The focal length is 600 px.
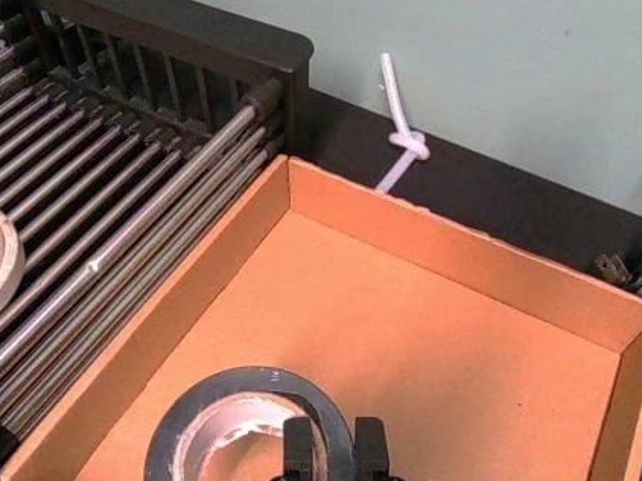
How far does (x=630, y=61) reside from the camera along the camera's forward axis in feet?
0.980

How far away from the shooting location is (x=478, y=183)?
1.175 feet

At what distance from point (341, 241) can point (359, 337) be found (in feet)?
0.200

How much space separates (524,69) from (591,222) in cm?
9.4

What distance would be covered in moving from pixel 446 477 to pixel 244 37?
228mm

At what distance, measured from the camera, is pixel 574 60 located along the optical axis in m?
0.313

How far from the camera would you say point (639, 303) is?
0.850ft

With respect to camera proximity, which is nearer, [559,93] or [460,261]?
[460,261]

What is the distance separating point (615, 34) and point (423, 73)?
4.39 inches

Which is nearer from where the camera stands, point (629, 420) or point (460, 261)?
point (629, 420)

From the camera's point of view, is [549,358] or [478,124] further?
[478,124]

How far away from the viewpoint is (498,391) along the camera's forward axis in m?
0.272

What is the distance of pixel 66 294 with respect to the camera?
21.5 centimetres

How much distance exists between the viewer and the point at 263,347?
0.286 m

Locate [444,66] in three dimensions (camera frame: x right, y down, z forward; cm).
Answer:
(7.4, -10.4, 35.9)

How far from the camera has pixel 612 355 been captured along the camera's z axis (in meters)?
0.283

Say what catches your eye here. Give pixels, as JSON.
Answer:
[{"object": "silver tape", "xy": [221, 455]}]

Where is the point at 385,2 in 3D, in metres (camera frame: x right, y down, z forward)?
(0.038, -0.139, 0.353)
